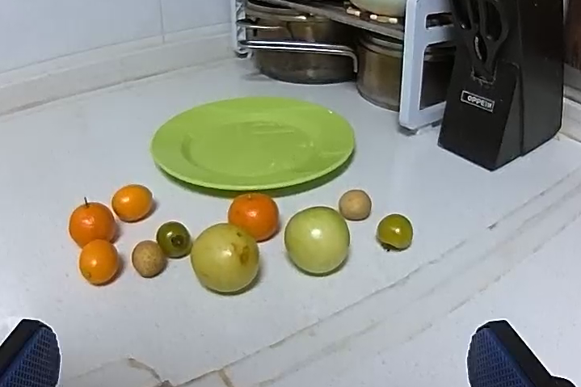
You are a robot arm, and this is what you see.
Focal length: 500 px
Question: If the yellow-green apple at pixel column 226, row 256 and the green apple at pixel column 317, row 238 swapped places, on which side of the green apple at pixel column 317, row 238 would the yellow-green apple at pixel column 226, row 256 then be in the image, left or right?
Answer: right

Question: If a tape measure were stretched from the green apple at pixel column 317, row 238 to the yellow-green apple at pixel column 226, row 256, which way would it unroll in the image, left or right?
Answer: left

